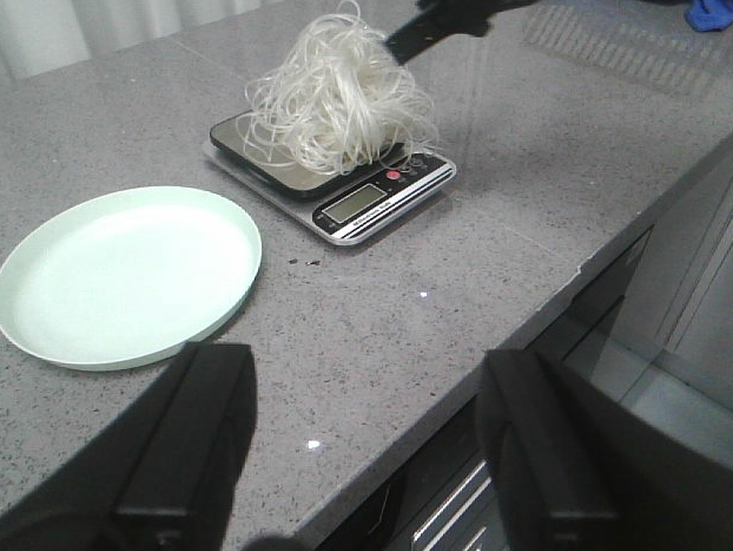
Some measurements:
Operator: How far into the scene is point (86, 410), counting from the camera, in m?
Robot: 0.360
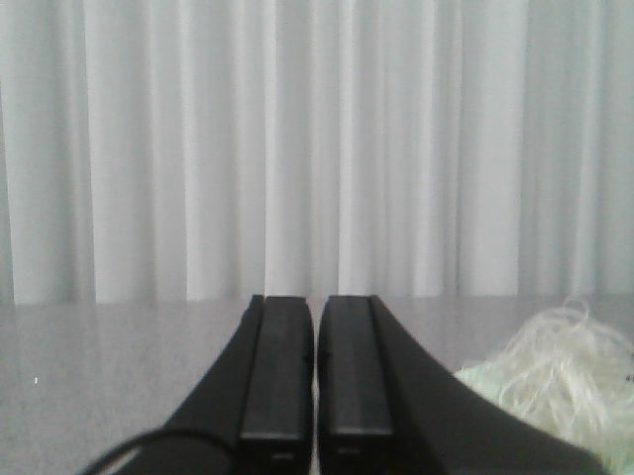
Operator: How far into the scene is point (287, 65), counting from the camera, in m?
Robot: 0.791
